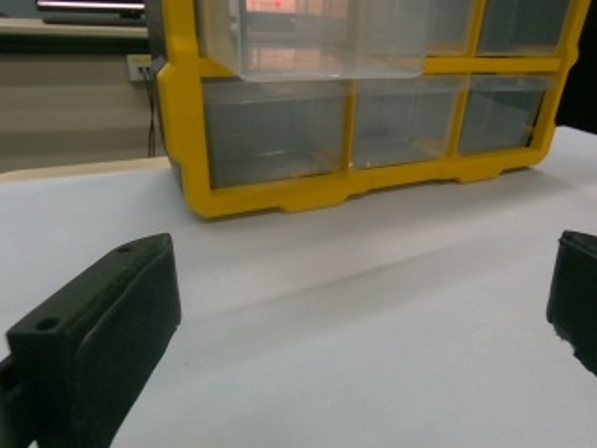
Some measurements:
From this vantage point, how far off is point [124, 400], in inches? Around 2.8 in
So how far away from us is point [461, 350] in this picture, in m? Around 0.208 m
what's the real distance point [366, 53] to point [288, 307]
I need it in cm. Around 17.6 cm
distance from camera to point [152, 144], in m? Around 1.372 m
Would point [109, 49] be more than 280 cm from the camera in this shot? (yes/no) No
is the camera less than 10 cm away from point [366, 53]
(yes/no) No
